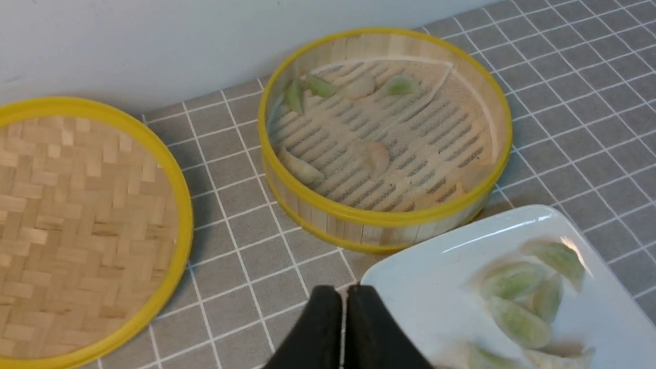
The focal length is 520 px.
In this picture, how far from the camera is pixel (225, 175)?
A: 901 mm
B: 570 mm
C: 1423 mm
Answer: B
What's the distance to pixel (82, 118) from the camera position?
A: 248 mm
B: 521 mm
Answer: B
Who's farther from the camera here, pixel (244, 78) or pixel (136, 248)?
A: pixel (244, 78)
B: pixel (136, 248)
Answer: A
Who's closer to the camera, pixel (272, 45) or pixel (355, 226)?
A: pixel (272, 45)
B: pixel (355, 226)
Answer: B
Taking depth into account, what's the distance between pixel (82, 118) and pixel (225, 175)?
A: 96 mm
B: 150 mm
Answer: B
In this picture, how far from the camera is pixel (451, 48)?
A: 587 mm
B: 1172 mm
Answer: A
